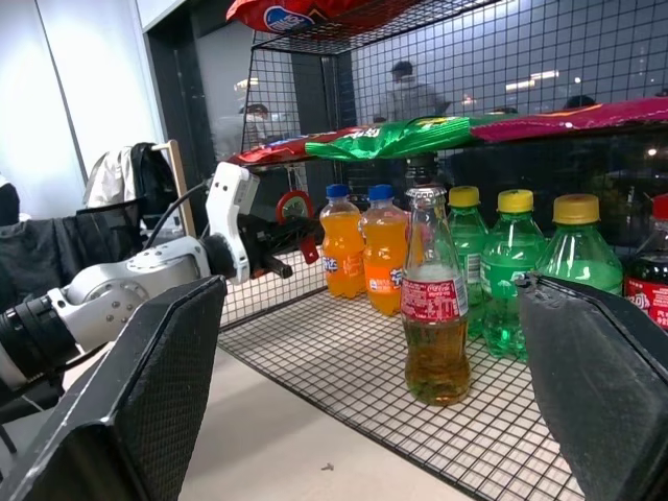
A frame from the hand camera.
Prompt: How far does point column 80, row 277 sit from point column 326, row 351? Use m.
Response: Around 0.244 meters

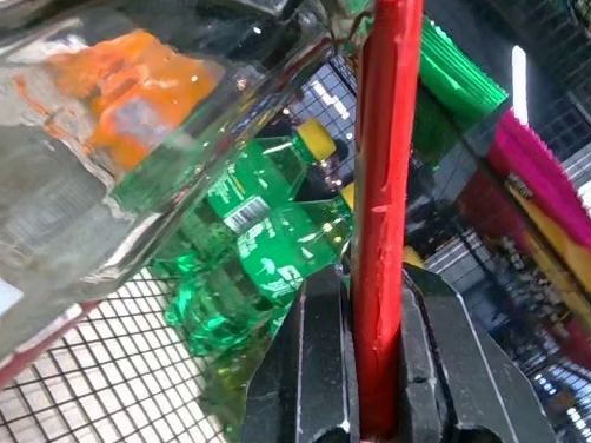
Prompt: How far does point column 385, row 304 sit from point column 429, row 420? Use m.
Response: Around 0.016 meters

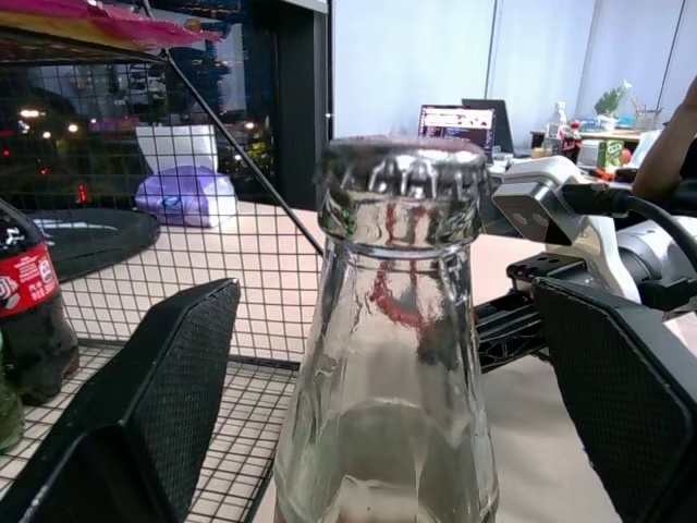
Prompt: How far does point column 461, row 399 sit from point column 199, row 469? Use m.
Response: Around 0.053 meters

